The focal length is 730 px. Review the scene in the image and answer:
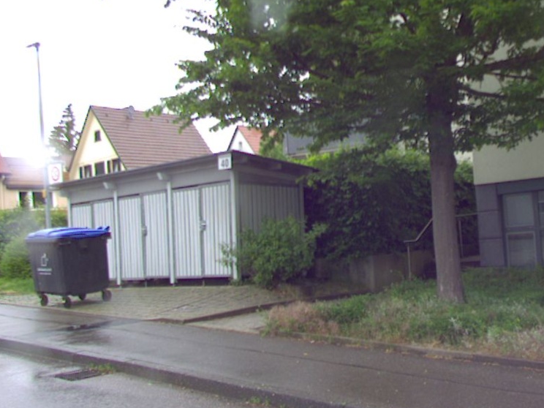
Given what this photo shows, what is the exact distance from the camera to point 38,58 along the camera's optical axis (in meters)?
20.2

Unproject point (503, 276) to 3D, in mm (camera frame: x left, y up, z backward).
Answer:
(-3864, -1175, -11860)

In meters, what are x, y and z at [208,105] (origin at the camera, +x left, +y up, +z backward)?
(0.85, 1.30, -10.13)

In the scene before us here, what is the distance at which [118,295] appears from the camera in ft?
46.2

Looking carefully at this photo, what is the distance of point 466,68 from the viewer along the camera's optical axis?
727 cm

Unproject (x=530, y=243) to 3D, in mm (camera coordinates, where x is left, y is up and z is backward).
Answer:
(-4724, -702, -12962)

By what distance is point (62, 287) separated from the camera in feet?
40.8

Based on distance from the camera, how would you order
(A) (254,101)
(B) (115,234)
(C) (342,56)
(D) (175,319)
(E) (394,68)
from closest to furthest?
1. (E) (394,68)
2. (C) (342,56)
3. (A) (254,101)
4. (D) (175,319)
5. (B) (115,234)

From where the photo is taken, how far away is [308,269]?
12.1 metres

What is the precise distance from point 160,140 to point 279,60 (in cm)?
5049

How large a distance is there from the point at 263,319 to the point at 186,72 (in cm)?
348

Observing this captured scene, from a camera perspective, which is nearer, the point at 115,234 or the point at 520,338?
the point at 520,338

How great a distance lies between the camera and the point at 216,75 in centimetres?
908

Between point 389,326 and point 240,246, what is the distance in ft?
16.6

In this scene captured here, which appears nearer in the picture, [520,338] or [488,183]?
[520,338]

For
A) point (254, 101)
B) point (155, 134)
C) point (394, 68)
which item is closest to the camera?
point (394, 68)

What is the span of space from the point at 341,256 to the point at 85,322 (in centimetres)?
501

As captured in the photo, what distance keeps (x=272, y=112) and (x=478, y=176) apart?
16.6 feet

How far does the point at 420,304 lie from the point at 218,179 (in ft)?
16.9

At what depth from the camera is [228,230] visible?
12.8 metres

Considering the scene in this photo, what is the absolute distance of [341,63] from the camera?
8892 mm

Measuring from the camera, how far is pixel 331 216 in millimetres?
13941

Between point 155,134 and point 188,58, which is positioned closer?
point 188,58
